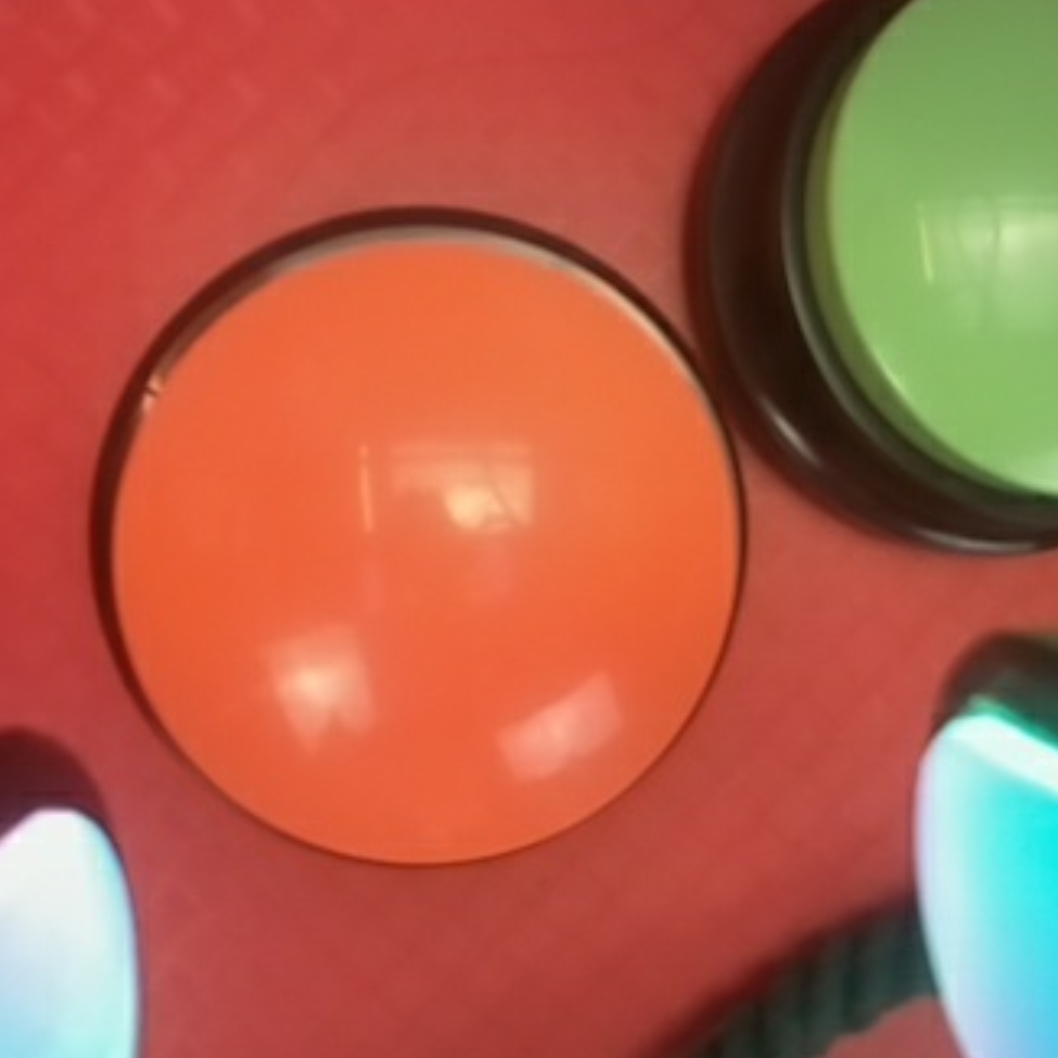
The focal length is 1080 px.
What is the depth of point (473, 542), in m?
0.119
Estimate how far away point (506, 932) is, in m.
0.151
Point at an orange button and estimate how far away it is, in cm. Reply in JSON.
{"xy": [421, 522], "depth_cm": 11.9}
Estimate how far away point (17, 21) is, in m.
0.147
